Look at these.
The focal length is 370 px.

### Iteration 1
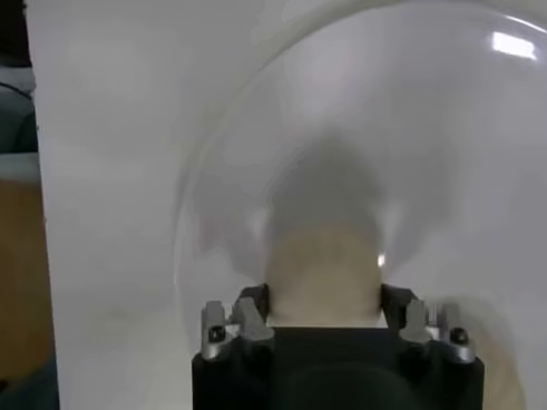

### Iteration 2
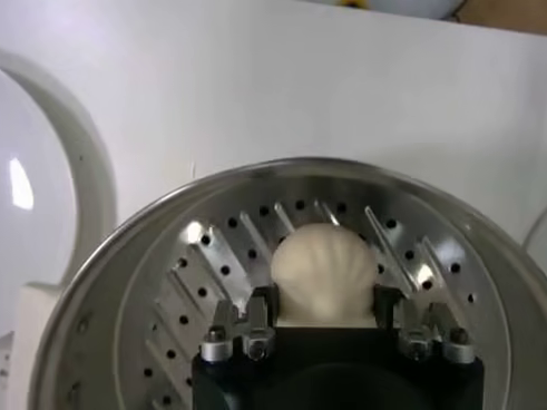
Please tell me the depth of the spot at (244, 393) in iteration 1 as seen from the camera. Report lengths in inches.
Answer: approx. 5 inches
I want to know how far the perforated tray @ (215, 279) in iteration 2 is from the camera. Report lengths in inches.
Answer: approx. 10 inches
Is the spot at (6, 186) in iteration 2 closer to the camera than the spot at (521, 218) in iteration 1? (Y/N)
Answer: N
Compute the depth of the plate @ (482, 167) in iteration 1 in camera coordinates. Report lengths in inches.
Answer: approx. 9 inches
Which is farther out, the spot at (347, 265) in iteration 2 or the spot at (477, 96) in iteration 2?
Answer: the spot at (477, 96) in iteration 2
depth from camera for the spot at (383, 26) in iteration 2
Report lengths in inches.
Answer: approx. 14 inches
